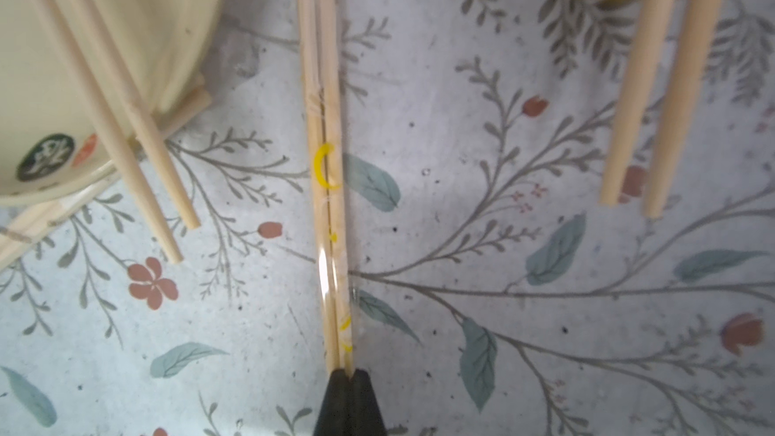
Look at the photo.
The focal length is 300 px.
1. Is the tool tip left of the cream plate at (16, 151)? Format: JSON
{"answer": false}
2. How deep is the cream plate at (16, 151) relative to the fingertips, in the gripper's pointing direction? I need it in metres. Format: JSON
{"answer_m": 0.029}
